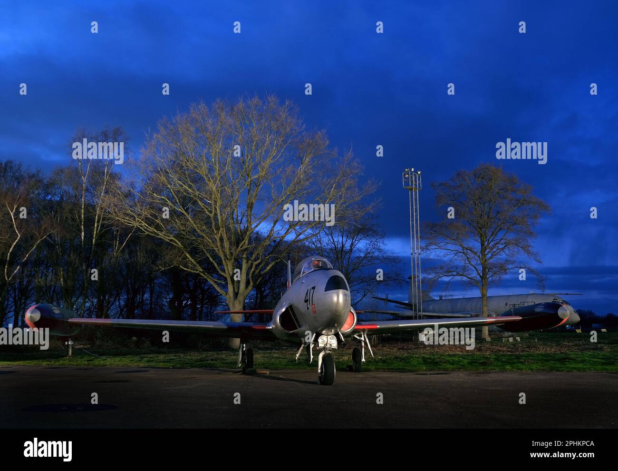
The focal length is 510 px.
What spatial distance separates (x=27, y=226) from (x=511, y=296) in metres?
45.4

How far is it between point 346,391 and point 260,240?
3497cm

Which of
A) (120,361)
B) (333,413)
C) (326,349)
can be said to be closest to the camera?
(333,413)

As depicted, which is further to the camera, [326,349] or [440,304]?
[440,304]

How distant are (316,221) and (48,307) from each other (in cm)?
1925

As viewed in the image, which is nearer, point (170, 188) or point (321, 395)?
point (321, 395)

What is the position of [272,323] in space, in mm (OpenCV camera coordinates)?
(-1106, 2681, 15445)

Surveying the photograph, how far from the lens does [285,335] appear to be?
15.2m

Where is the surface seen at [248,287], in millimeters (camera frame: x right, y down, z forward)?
(-3774, 3211, 31625)

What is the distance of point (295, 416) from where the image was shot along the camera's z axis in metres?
7.53

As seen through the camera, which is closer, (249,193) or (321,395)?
(321,395)

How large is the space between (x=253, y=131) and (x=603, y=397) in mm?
24819

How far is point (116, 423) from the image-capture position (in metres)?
6.85

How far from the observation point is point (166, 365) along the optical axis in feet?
66.3

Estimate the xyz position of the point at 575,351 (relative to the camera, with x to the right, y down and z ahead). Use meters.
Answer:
(13.52, 5.89, 25.72)

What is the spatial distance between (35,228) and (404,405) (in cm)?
3427

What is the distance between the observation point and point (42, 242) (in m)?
39.4

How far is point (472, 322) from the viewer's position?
1781cm

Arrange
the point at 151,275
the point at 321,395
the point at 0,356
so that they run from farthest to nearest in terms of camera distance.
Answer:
the point at 151,275 → the point at 0,356 → the point at 321,395

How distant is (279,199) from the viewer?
31.5 m

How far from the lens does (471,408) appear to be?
822 centimetres

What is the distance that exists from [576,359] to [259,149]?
793 inches

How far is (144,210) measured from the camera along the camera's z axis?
30391mm
